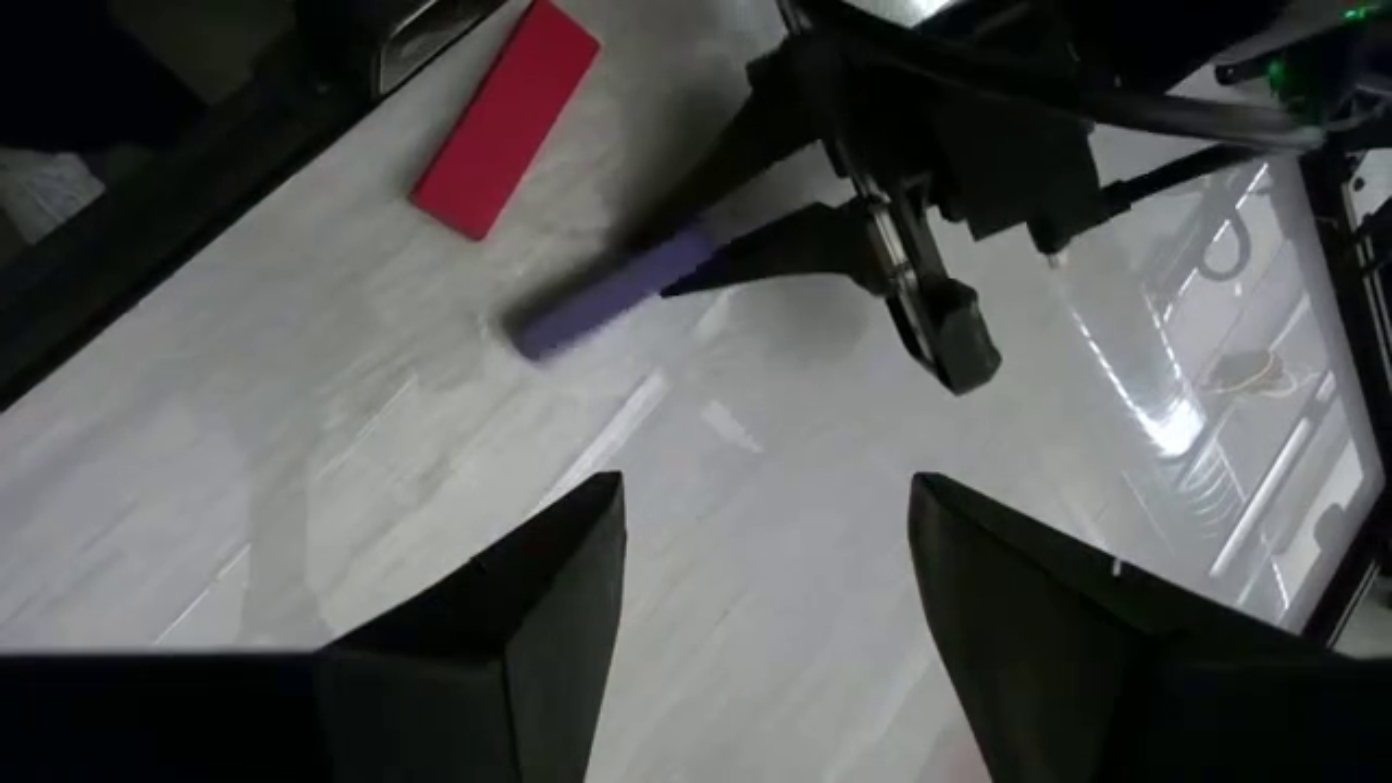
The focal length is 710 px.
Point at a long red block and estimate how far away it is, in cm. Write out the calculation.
Pixel: (466, 185)
Edge pixels: (474, 98), (542, 140)
Span in pixels = sqrt((542 - 474)**2 + (140 - 98)**2) = 80 px
True span ~ 2.3 cm
Distance from the camera = focal length * true span / span in pixels = 710 * 2.3 / 80 = 20.4 cm
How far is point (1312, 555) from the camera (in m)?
0.576
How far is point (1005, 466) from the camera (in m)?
0.373
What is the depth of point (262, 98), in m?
0.195
